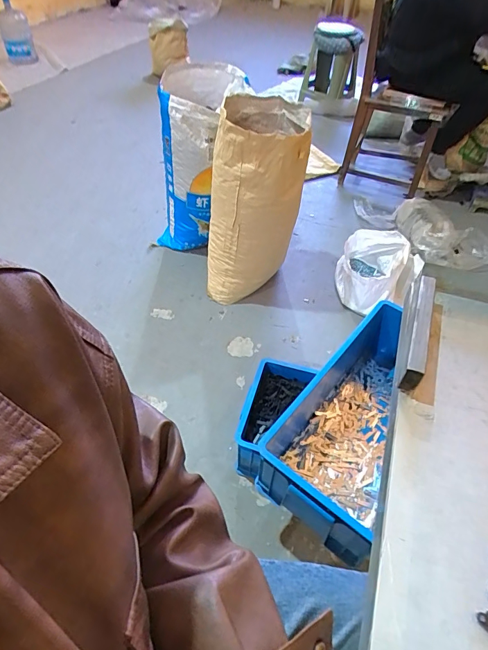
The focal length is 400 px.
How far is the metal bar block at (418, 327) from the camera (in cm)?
49.3
